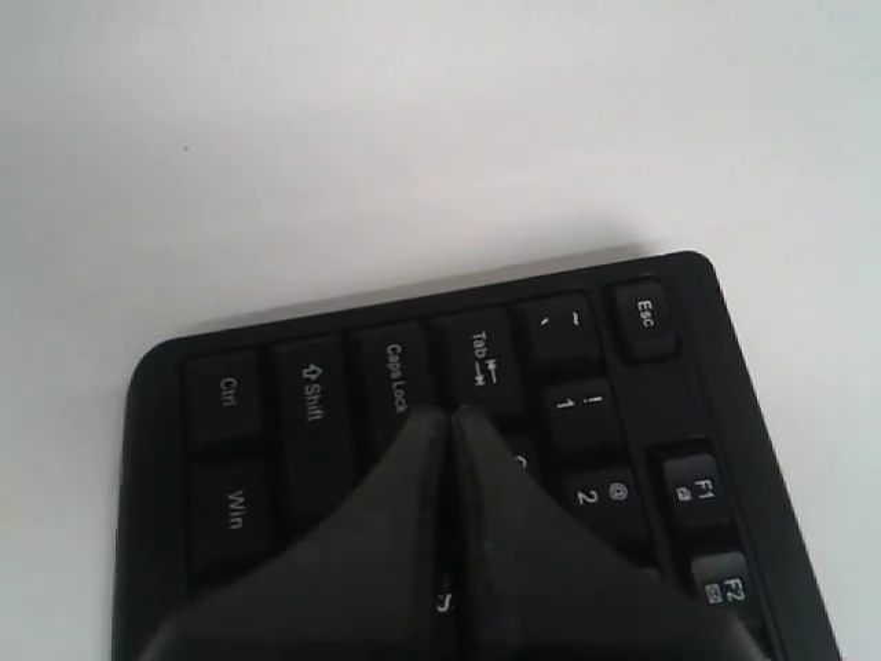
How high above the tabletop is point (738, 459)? 0.7 inches
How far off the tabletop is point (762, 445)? 0.7 inches
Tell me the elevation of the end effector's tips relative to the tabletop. 1.6 inches
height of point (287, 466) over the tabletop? 0.8 inches
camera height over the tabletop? 6.5 inches
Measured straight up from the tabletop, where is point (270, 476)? 0.7 inches
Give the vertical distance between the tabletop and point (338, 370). 0.8 inches
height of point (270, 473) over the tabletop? 0.7 inches
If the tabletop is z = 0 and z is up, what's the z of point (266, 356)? 0.6 inches
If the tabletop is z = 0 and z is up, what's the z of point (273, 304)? 0.0 inches
